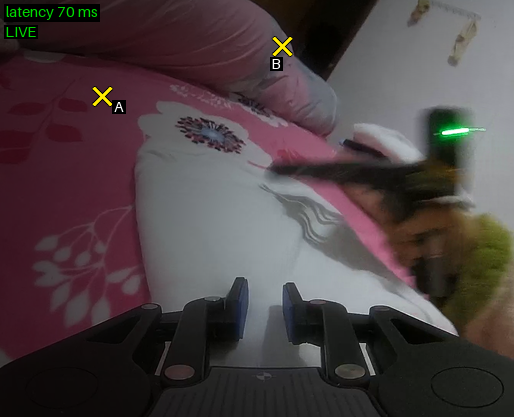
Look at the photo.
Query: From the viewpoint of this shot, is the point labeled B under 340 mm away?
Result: no
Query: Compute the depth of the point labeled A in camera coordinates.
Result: Roughly 379 mm.
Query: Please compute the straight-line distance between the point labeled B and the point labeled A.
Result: Best guess: 607 mm.
